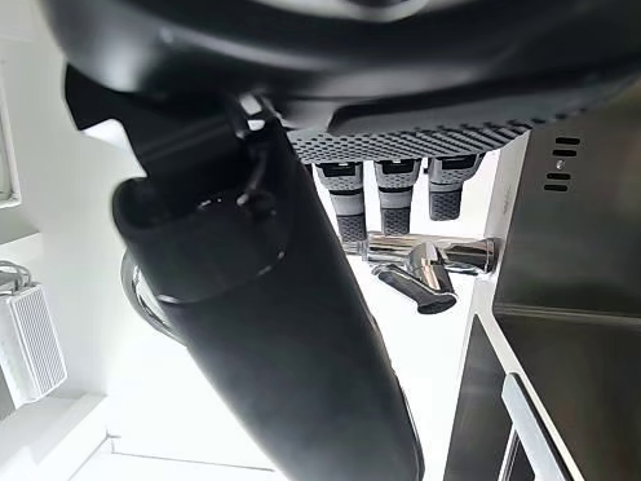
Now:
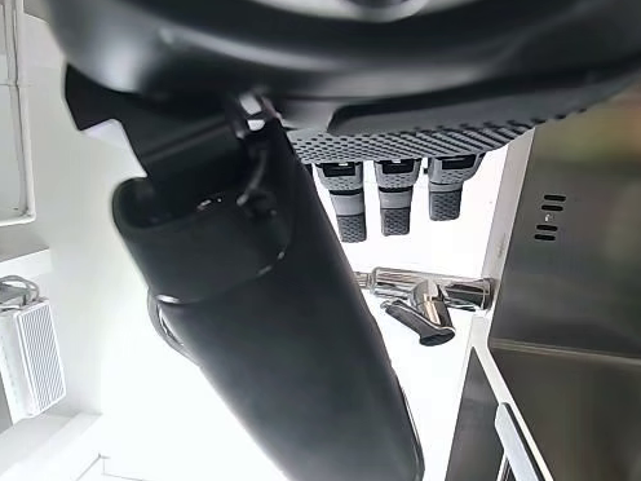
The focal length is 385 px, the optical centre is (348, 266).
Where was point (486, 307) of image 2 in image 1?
[490, 269]
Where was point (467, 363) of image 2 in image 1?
[469, 331]
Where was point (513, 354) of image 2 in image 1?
[520, 320]
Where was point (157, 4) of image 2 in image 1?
on the gripper
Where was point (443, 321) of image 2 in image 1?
[444, 286]
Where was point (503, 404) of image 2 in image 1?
[511, 374]
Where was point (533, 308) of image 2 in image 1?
[541, 269]
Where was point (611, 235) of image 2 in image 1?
[629, 185]
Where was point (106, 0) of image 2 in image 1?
on the gripper
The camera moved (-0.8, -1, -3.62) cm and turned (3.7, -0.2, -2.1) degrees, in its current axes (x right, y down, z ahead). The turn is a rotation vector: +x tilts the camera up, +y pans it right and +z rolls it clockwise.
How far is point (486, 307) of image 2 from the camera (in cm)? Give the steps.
Same point in image 1: (490, 269)
Lens distortion: small
Without the rotation = (490, 269) rotated by (-3.7, 0.2, 2.1) degrees = (491, 299)
Shift in y = 299 − 307 = -8 px, too small to triangulate
Estimated depth ≈ 43.0 cm
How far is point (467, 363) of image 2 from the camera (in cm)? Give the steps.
Same point in image 1: (469, 331)
Lens distortion: small
Without the rotation = (469, 331) rotated by (-3.7, 0.2, 2.1) degrees = (469, 361)
Shift in x = 469 − 467 = 2 px, too small to triangulate
Estimated depth ≈ 46.8 cm
